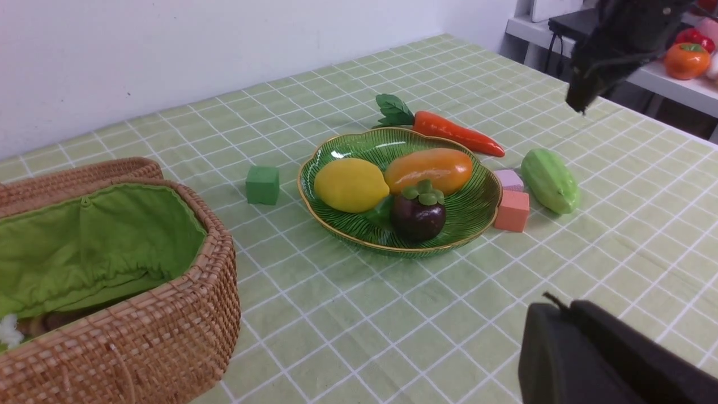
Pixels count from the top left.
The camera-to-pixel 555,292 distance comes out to 57.1 centimeters.
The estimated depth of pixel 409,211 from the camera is 55.3 centimeters.
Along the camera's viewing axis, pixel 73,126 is 73.5 centimeters out.
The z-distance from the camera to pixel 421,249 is 53.6 centimeters.
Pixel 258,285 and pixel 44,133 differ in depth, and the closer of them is pixel 258,285.
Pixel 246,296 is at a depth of 52.5 centimeters.
